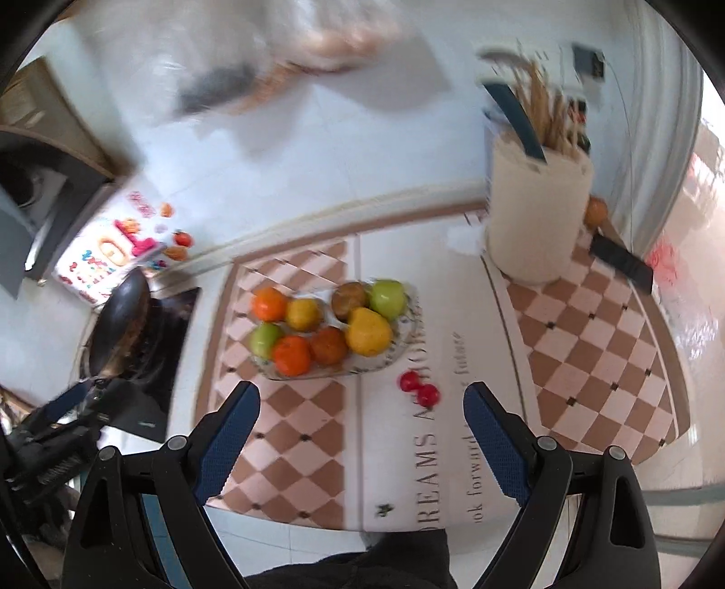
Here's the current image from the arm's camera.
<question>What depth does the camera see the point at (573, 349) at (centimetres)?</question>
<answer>32.0cm</answer>
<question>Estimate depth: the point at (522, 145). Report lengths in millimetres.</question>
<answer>282mm</answer>
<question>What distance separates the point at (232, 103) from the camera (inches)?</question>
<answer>11.8in</answer>
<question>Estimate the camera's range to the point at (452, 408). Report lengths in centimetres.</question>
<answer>34.1cm</answer>
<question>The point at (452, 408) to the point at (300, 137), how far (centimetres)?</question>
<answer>49.6cm</answer>
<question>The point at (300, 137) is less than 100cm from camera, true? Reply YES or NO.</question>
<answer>YES</answer>
